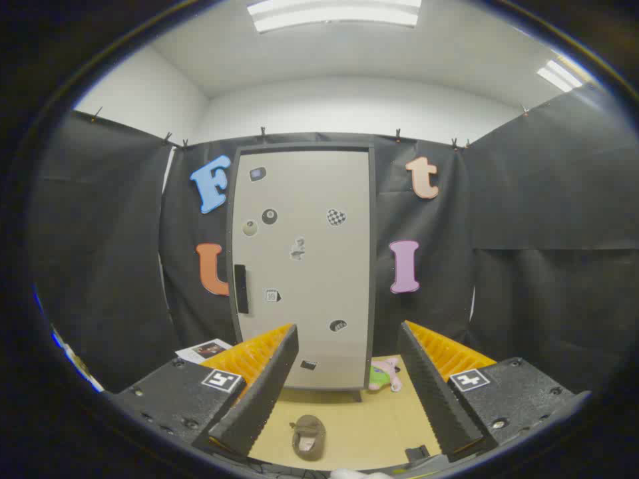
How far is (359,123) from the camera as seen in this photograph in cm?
122.6

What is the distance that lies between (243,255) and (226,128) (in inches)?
52.59

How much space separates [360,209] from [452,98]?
5.886ft

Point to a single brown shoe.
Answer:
[308, 437]

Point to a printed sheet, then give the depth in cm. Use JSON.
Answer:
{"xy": [204, 349], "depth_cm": 74.4}

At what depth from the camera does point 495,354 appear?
0.69 metres

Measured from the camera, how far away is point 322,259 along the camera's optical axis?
21.92 inches

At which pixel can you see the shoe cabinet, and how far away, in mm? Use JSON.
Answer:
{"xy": [303, 266], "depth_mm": 558}

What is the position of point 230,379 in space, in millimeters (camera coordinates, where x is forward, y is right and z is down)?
(67, -41, 69)

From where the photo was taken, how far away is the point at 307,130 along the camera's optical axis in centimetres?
124.6

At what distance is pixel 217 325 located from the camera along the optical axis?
3.218ft

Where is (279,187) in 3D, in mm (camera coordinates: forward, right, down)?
(573, -112, -163)

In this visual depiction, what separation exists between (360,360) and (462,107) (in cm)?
213.1

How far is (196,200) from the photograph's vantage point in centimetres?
112.5

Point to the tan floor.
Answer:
(364, 419)

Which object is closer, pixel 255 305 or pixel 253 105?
pixel 255 305

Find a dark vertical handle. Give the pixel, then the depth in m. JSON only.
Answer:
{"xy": [241, 288], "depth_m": 0.559}

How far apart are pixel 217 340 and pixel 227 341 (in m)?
0.13

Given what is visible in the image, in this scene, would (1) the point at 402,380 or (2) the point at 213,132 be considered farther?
(2) the point at 213,132

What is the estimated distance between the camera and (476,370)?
5.8cm

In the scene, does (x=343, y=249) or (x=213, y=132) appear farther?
(x=213, y=132)

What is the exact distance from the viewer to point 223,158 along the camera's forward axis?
1.16 metres
